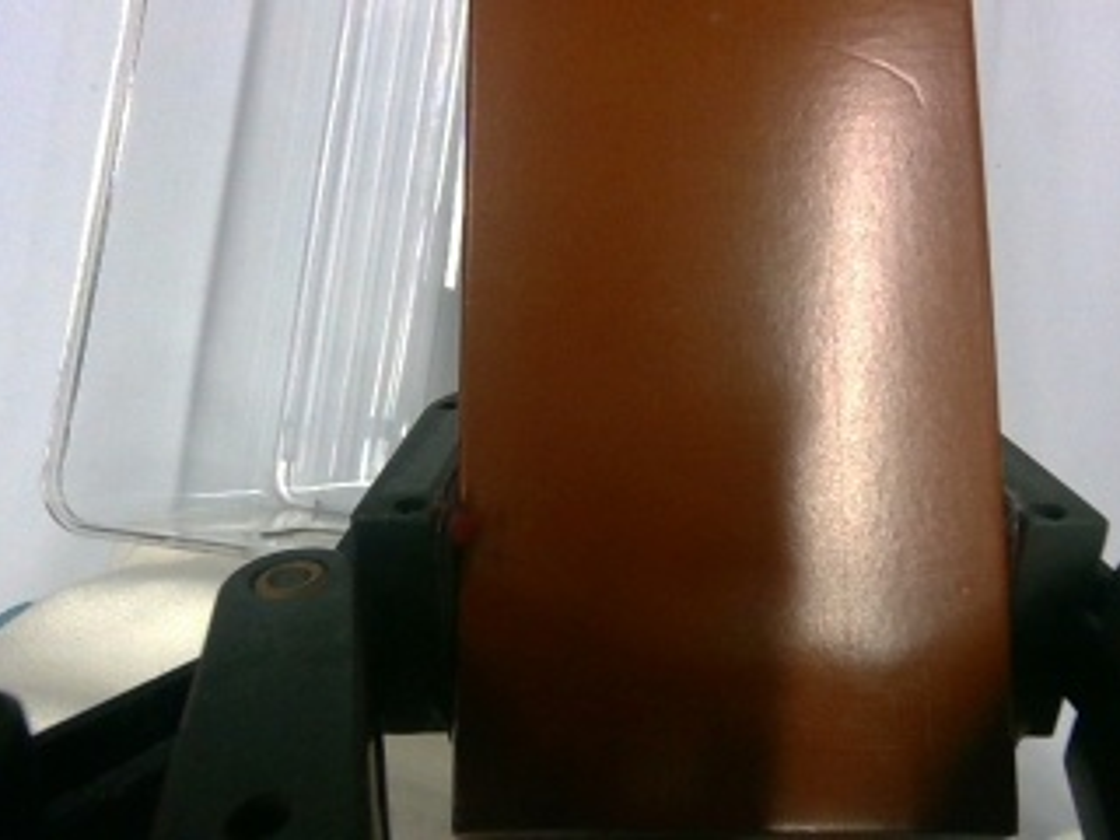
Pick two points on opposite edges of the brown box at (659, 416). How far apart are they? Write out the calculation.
True span ≈ 5.5 cm
Opposite edges: (463, 416), (995, 416)
Span in the image = 995 - 463 = 532 px
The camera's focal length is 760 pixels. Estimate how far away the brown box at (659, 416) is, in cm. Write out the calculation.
Distance from the camera = focal length × true span / span in the image = 760 × 5.5 / 532 = 7.9 cm
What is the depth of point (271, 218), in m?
0.232
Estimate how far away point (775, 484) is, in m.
0.077
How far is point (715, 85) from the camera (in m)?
0.081
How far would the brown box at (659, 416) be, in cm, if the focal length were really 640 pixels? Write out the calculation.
Distance from the camera = focal length × true span / span in the image = 640 × 5.5 / 532 = 6.6 cm
